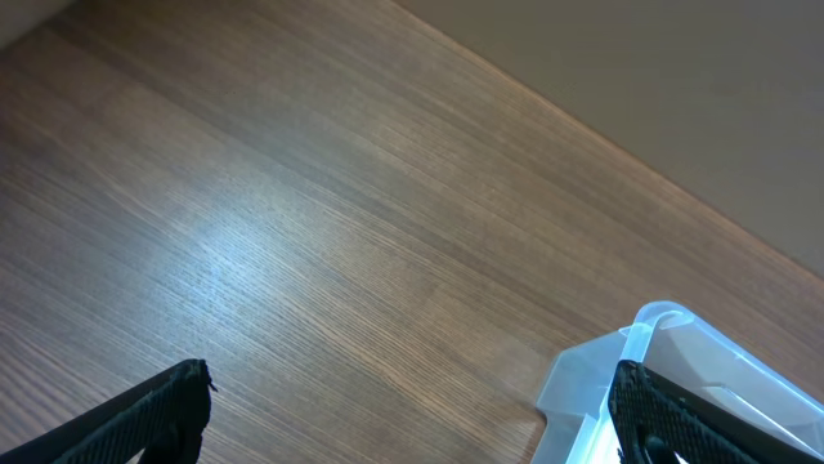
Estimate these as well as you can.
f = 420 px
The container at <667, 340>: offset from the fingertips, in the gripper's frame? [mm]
The gripper should go 188 millimetres right, 135 millimetres down and 171 millimetres forward.
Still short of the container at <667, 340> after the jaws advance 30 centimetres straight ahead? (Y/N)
N
